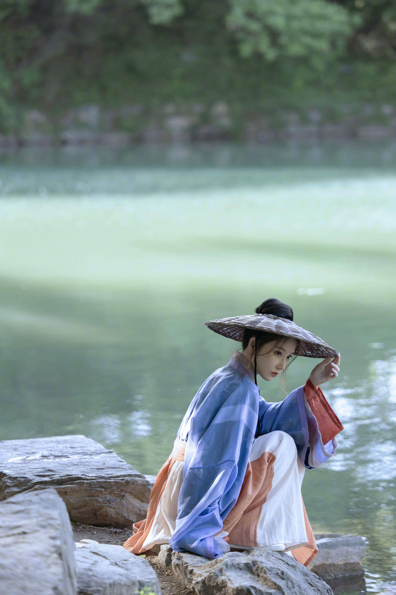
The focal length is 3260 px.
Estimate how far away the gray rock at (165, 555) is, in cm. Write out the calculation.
Endpoints: (166, 544), (163, 566)
Actual span ≈ 7.5 cm
Span in the image = sqrt((166 - 163)^2 + (566 - 544)^2) = 22 px
Distance from the camera = focal length * actual span / span in the image = 3260 * 7.5 / 22 = 1111.4 cm
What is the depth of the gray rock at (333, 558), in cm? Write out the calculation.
Endpoints: (308, 566), (362, 566)
Actual span ≈ 18.7 cm
Span in the image = 362 - 308 = 54 px
Distance from the camera = focal length * actual span / span in the image = 3260 * 18.7 / 54 = 1128.9 cm
